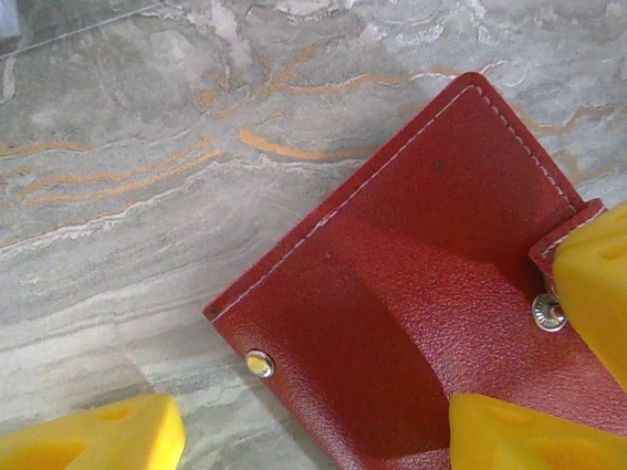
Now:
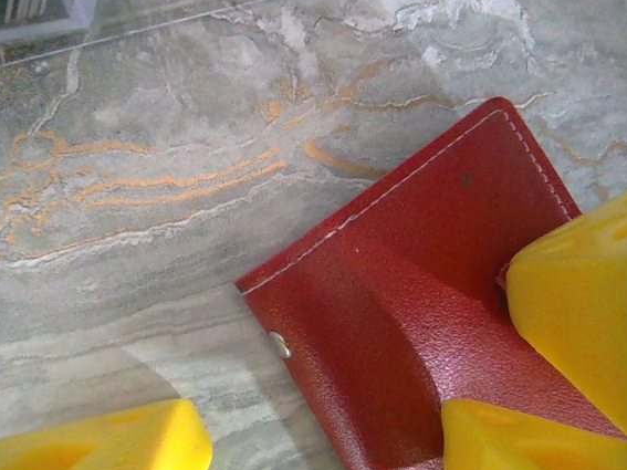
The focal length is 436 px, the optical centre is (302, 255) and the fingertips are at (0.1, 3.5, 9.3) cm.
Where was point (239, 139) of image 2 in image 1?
[173, 132]
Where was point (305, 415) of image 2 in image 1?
[252, 400]
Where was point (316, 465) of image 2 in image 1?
[265, 447]
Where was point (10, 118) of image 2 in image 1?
out of view
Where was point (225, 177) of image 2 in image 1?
[160, 169]
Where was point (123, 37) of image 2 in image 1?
[55, 41]
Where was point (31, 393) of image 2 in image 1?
out of view
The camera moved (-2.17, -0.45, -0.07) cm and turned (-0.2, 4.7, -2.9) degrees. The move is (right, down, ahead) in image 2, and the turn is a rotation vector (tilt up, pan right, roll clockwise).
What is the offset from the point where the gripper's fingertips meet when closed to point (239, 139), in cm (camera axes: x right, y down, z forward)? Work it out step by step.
Match in image 1: (173, 132)
Lens distortion: small
With the camera's turn undone = (173, 132) rotated by (0.2, -4.7, 2.9) degrees = (140, 119)
Disparity in x = 140 − 239 = -99 px
Pixels from centre = 140 − 302 = -162 px
Depth = (focal length × move right − pixels from centre × move ahead) / disparity = (436 × (-2.17) − (-162) × (-0.07)) / (-99) = (-946.12 − 11.34) / (-99) = -957.46 / (-99) = 9.7 cm
Right of the camera = (x − centre x) × depth / focal length = (239 − 302) × 9.7 / 436 = -1.4 cm
Down from the camera = (y − centre y) × depth / focal length = (139 − 255) × 9.7 / 436 = -2.6 cm
From the fingertips = (right, down, depth) − fingertips = (-1.4, -2.6, 9.7) − (0.1, 3.5, 9.3) = (-1.5, -6.1, 0.4) cm
Between the fingers? no
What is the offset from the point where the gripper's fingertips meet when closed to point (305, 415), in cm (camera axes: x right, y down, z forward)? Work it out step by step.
Match in image 1: (252, 400)
Lens distortion: small
With the camera's turn undone = (252, 400) rotated by (0.2, -4.7, 2.9) degrees = (208, 397)
Disparity in x = 208 − 305 = -97 px
Pixels from centre = 208 − 302 = -94 px
Depth = (focal length × move right − pixels from centre × move ahead) / disparity = (436 × (-2.17) − (-94) × (-0.07)) / (-97) = (-946.12 − 6.58) / (-97) = -952.7 / (-97) = 9.8 cm
Right of the camera = (x − centre x) × depth / focal length = (305 − 302) × 9.8 / 436 = 0.1 cm
Down from the camera = (y − centre y) × depth / focal length = (415 − 255) × 9.8 / 436 = 3.6 cm
From the fingertips = (right, down, depth) − fingertips = (0.1, 3.6, 9.8) − (0.1, 3.5, 9.3) = (0.0, 0.1, 0.5) cm
Between the fingers? yes
